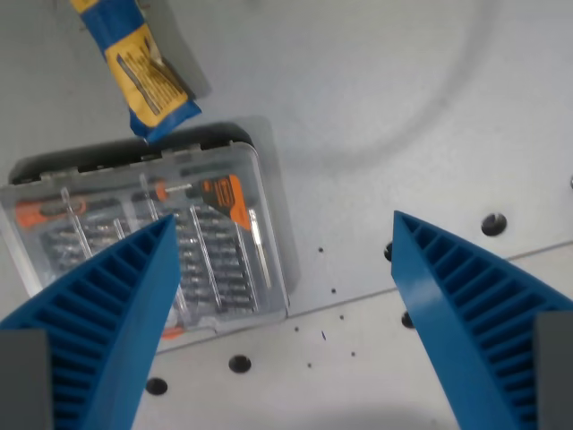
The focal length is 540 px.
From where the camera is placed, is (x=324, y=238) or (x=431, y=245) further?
(x=324, y=238)

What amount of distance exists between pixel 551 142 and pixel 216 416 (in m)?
0.328

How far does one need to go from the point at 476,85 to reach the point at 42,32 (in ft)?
0.873

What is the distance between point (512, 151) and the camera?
361 millimetres

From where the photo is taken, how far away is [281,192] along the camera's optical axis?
0.369 metres

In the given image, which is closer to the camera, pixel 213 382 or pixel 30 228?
pixel 30 228

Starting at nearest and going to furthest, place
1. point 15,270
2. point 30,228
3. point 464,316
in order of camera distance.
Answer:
point 464,316, point 30,228, point 15,270

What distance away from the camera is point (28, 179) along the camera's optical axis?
355 millimetres

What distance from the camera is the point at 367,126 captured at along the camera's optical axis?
0.352 metres

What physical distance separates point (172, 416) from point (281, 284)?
165 millimetres

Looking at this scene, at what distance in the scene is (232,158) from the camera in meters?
0.340

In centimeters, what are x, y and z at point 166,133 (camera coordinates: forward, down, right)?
(32.6, -5.3, -7.4)

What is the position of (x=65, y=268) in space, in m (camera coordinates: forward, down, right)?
(0.364, 0.032, -0.149)

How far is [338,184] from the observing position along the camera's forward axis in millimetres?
368

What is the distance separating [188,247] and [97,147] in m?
0.088

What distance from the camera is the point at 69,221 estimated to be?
35.3 centimetres

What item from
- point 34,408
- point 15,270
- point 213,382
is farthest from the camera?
point 213,382

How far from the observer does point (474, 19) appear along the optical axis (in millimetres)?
326

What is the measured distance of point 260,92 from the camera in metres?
0.341

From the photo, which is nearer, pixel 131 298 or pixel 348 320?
pixel 131 298

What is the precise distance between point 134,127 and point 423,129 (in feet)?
0.598

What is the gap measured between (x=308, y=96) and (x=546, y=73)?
5.85 inches

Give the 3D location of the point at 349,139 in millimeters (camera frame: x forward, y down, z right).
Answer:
(355, -54, 40)
